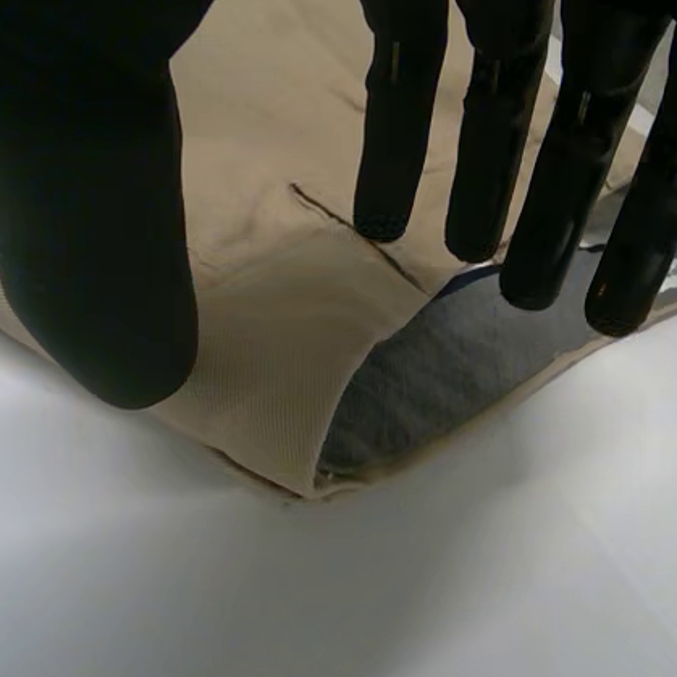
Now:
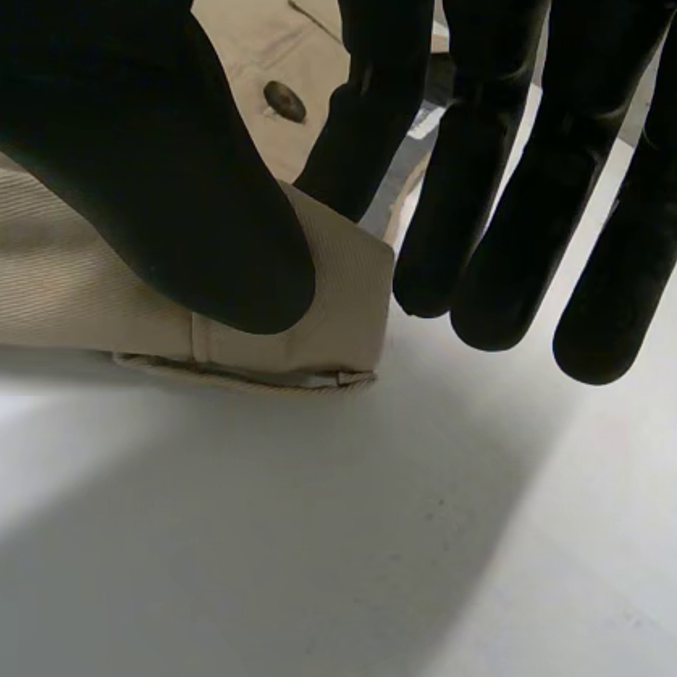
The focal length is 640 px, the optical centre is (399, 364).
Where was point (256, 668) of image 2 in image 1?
out of view
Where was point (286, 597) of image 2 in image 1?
out of view
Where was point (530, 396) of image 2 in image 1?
out of view
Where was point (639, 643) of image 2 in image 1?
out of view
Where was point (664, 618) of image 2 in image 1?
out of view
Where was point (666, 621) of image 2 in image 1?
out of view
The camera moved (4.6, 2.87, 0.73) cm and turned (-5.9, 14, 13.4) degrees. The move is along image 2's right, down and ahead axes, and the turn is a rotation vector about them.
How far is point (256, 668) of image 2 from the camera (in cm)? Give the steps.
Same point in image 1: out of view, so can't triangulate
Estimated depth ≈ 19.1 cm
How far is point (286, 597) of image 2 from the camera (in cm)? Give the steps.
Same point in image 1: out of view, so can't triangulate
Estimated depth ≈ 20.8 cm
